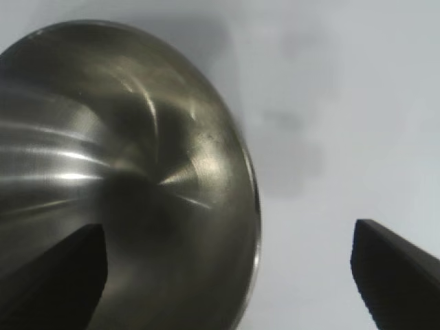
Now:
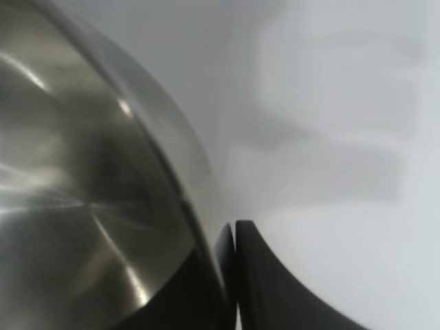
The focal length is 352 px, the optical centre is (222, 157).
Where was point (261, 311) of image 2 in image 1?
on the gripper
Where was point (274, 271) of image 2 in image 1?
on the gripper
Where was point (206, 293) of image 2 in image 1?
on the gripper
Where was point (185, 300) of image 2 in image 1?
on the gripper
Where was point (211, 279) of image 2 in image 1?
on the gripper
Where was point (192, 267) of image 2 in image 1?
on the gripper
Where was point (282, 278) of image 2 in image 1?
on the gripper
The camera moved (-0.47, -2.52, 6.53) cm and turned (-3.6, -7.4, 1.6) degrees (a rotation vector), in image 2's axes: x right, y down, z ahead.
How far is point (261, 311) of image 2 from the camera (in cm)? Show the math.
Same point in image 1: it moves with the camera, so can't triangulate
Depth ~ 6.8 cm
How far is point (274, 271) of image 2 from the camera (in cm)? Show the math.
Same point in image 1: it moves with the camera, so can't triangulate
Depth ~ 8.5 cm
